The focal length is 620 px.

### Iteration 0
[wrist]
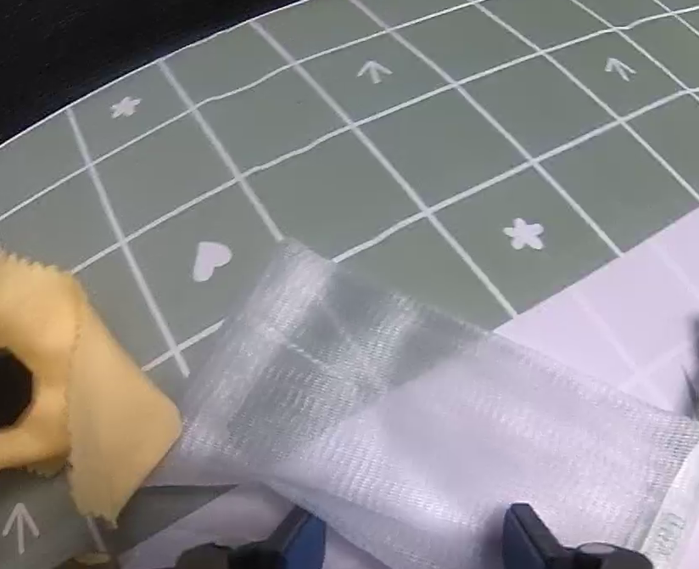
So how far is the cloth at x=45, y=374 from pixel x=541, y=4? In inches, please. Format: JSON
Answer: {"result_in": 10.7}
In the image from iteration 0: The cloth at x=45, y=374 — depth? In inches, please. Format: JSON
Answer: {"result_in": 5.4}
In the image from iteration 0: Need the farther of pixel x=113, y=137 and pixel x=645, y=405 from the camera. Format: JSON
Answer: {"result": "pixel x=113, y=137"}

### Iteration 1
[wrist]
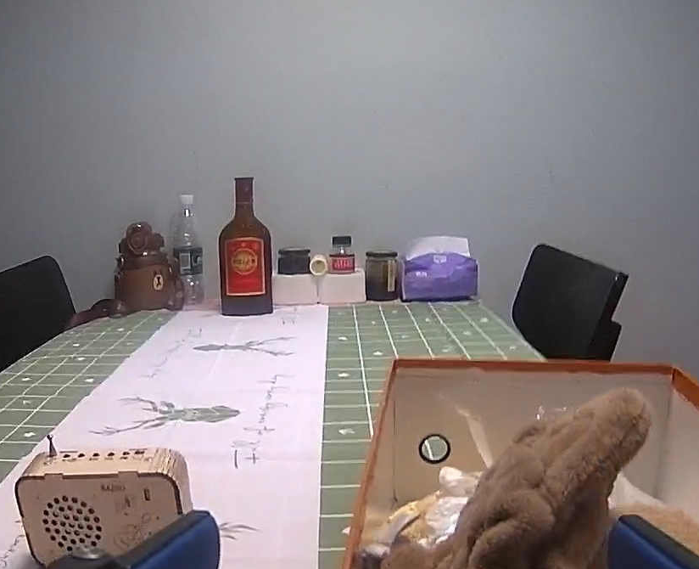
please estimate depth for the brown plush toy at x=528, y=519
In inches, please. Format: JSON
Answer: {"result_in": 7.5}
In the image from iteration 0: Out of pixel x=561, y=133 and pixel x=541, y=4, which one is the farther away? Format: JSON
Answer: {"result": "pixel x=541, y=4"}
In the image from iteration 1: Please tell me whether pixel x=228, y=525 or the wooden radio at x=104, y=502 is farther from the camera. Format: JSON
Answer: {"result": "pixel x=228, y=525"}
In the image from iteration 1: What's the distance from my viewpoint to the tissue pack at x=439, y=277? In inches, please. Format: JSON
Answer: {"result_in": 49.4}
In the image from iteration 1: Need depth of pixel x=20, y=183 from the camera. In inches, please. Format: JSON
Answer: {"result_in": 51.2}
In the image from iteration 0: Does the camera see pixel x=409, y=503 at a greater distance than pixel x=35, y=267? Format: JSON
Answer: {"result": true}
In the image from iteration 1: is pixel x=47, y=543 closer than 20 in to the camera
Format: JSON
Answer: {"result": true}
